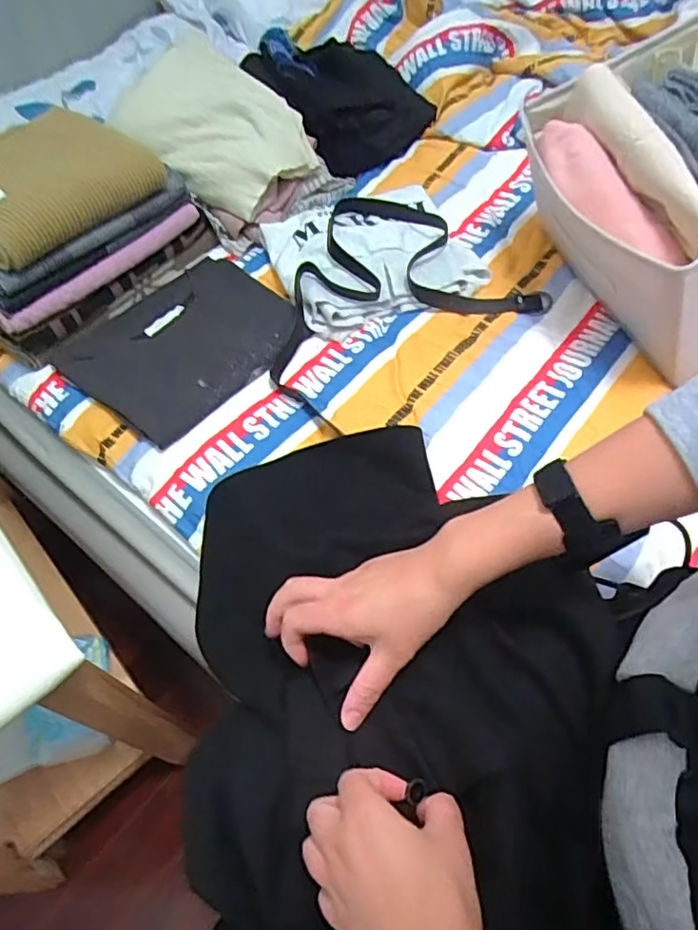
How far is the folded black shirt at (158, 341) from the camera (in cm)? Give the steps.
Edges: (104, 406), (261, 284)
Real span: about 26.0 cm
Span in pixels = sqrt((261 - 104)^2 + (406 - 284)^2) = 199 px
Focal length: about 610 px
Depth = focal length * real span / span in pixels = 610 * 26.0 / 199 = 79.7 cm
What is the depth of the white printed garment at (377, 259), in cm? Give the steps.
Edges: (287, 297), (457, 239)
Real span: about 25.3 cm
Span in pixels = sqrt((457 - 287)^2 + (297 - 239)^2) = 180 px
Depth = focal length * real span / span in pixels = 610 * 25.3 / 180 = 85.7 cm
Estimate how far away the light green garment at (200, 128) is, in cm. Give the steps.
Edges: (164, 54), (310, 175)
Real span: about 28.3 cm
Span in pixels = sqrt((310 - 164)^2 + (175 - 54)^2) = 190 px
Depth = focal length * real span / span in pixels = 610 * 28.3 / 190 = 90.9 cm
